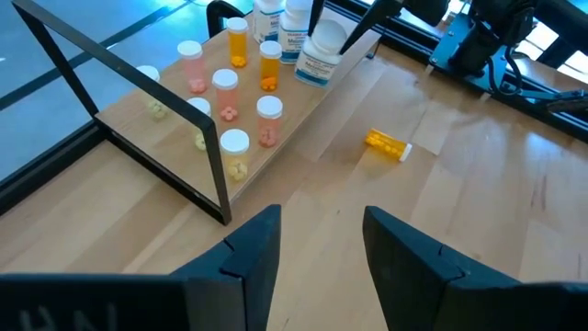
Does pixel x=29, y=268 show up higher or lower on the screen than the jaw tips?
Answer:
Lower.
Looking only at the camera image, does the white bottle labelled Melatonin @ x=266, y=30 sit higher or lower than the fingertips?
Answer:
Higher.
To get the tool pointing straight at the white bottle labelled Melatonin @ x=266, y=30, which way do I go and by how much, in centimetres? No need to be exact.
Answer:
5 centimetres left and 10 centimetres up.
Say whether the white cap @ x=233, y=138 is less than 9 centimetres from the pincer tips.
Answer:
Nope.
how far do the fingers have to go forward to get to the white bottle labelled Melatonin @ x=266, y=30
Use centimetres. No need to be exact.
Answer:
38 centimetres.
